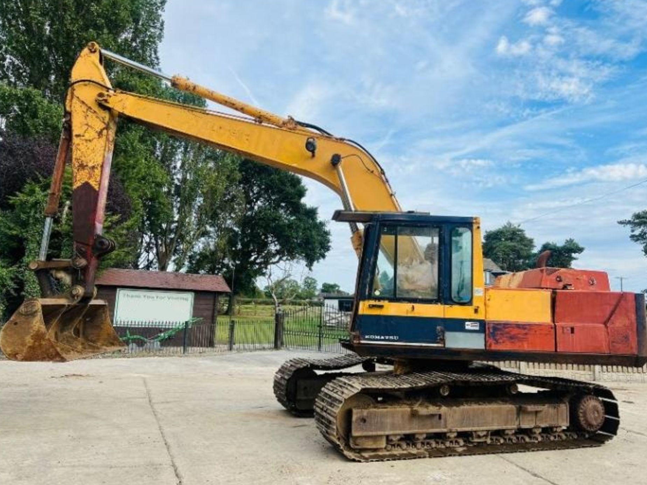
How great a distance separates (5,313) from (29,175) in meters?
5.81

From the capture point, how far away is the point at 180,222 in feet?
122

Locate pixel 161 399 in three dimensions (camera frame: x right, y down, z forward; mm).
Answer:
(-2737, 2655, 9064)

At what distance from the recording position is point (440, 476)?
5179 mm

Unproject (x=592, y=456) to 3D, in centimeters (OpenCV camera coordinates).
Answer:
(308, 245, 613)

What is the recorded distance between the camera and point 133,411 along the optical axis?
7935 millimetres

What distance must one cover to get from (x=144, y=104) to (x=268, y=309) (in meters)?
39.5

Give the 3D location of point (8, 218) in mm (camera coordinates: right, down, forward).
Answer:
(-10938, -824, 18672)

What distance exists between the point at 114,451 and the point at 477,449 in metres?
4.02

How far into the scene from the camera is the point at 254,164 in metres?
44.0

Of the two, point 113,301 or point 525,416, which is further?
point 113,301

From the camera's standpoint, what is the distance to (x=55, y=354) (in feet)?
19.4

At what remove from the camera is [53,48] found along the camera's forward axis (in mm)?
24444

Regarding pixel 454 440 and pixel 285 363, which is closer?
pixel 454 440

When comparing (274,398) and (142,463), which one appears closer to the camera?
(142,463)

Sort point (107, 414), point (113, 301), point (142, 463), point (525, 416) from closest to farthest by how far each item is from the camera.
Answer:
point (142, 463) < point (525, 416) < point (107, 414) < point (113, 301)

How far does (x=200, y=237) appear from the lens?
39.6m

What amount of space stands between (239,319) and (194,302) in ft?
45.6

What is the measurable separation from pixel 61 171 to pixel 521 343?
6.28 metres

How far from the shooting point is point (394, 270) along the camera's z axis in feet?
20.6

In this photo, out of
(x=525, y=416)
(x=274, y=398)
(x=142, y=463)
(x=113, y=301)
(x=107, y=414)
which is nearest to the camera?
(x=142, y=463)

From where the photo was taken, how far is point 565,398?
677 cm

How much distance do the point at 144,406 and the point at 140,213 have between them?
768 inches
